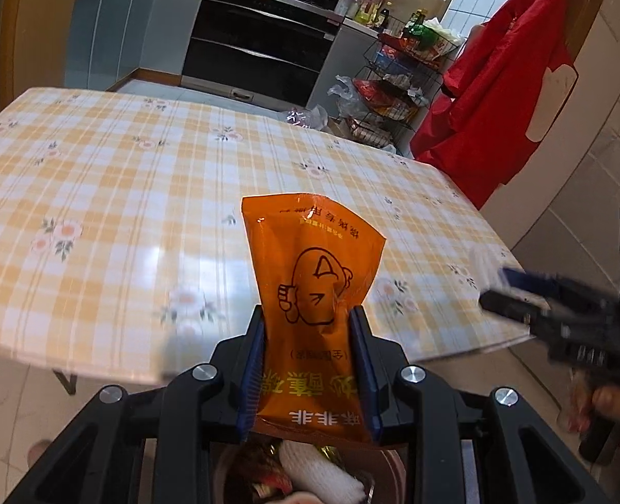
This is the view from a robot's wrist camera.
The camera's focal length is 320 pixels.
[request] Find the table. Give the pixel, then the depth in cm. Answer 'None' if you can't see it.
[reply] 102,197, 34.7 cm
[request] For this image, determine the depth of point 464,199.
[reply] The depth is 83.2 cm.
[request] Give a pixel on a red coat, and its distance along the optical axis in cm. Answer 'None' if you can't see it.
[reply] 501,95, 69.8 cm
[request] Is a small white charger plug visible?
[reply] No.
